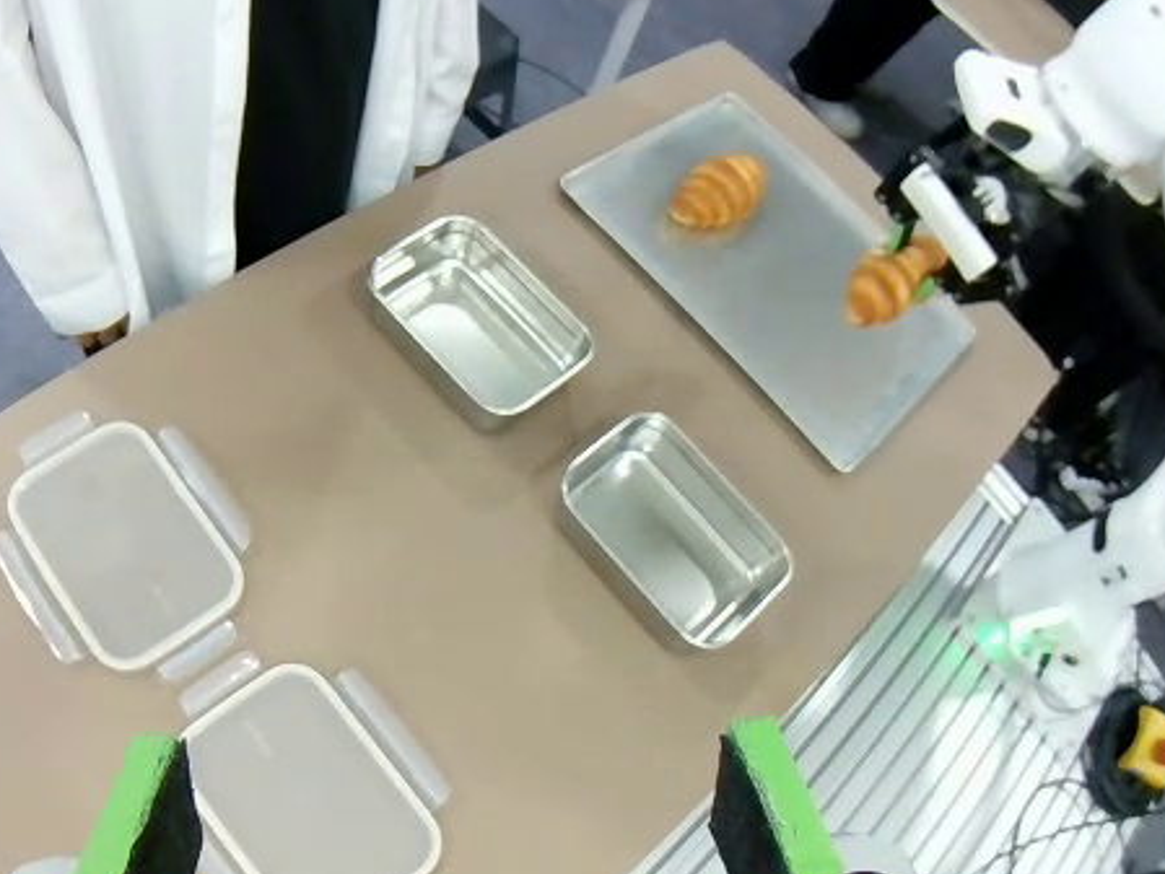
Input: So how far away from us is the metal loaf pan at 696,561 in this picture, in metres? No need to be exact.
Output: 0.78 metres
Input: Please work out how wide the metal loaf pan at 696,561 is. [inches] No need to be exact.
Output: 8 inches
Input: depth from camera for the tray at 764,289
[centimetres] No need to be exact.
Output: 92 centimetres
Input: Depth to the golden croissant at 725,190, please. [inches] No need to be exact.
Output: 36 inches
